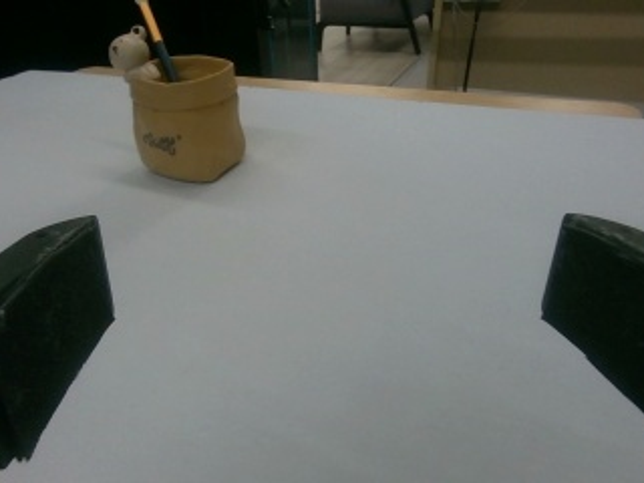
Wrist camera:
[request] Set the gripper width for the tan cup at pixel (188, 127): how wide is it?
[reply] ~7.8 centimeters
